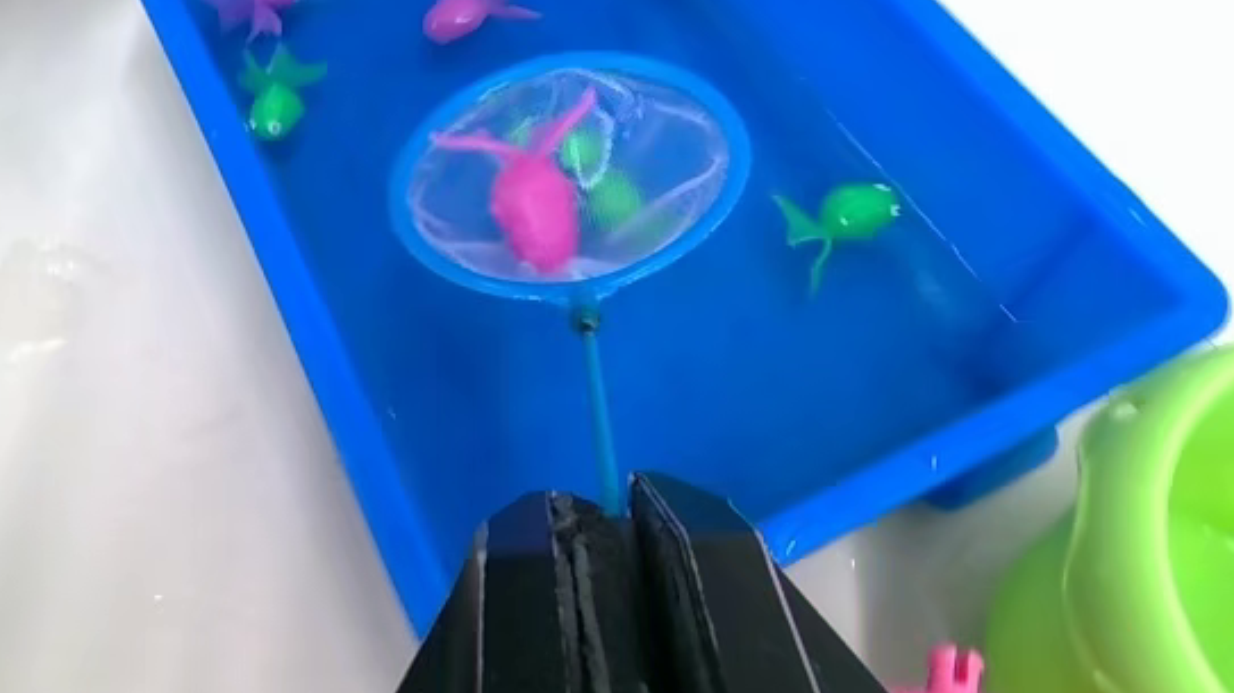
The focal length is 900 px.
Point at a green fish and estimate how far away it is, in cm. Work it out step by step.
Position in the image: (855, 212)
Endpoints: (788, 246), (901, 210)
Size in the image = sqrt((901 - 788)^2 + (246 - 210)^2) = 119 px
Actual size ≈ 3.4 cm
Distance from the camera = focal length * actual size / size in the image = 900 * 3.4 / 119 = 25.7 cm
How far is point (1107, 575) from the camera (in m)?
0.168
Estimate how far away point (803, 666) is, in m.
0.062
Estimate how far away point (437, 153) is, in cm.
20.0
